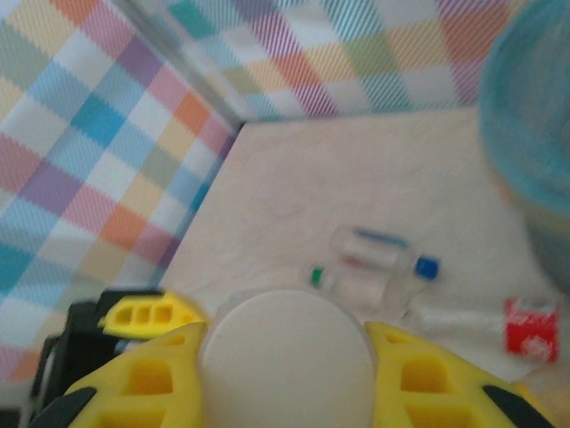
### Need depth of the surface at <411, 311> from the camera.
453mm

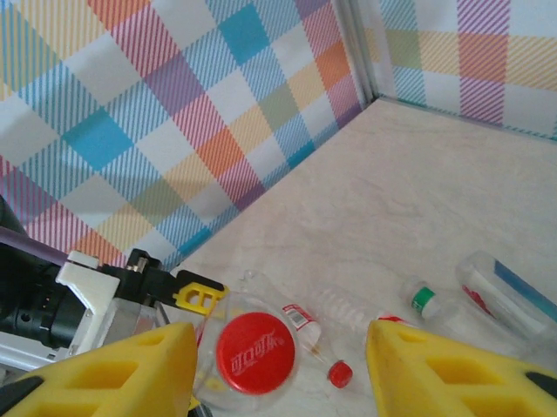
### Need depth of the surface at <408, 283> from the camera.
475mm

